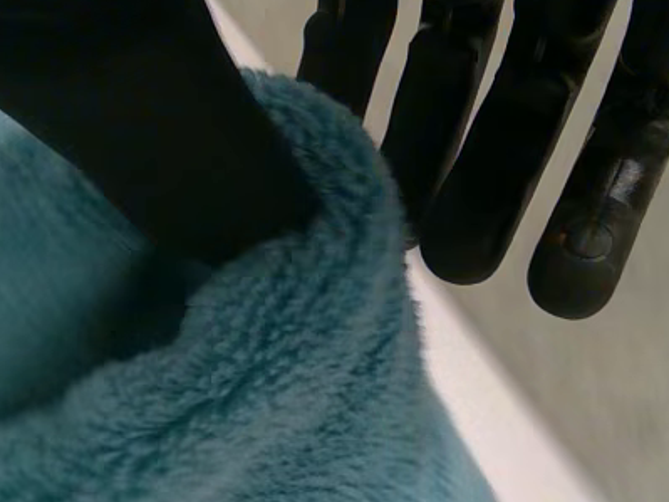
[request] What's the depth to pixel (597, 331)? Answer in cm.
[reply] 57.0 cm.
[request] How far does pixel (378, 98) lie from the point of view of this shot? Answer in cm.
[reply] 71.2 cm.
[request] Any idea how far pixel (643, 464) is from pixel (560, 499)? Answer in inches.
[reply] 3.6 in.
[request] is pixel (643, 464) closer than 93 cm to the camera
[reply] Yes.
